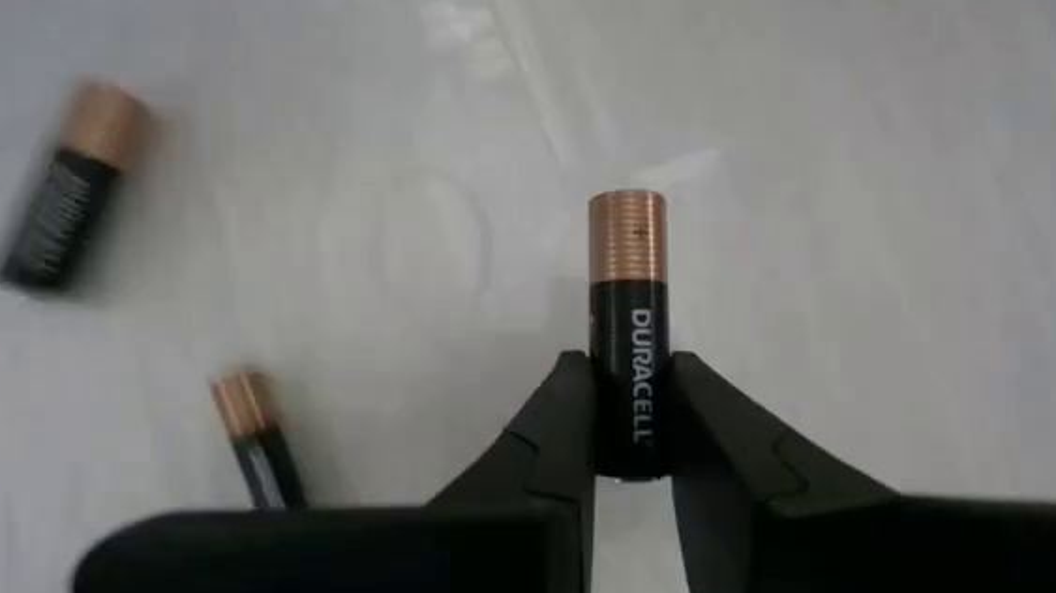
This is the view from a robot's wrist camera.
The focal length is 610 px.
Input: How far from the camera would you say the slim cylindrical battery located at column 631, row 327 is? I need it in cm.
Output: 9.9 cm
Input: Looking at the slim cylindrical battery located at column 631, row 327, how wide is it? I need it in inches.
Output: 0.5 in
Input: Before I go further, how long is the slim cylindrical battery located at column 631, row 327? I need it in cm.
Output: 4.7 cm
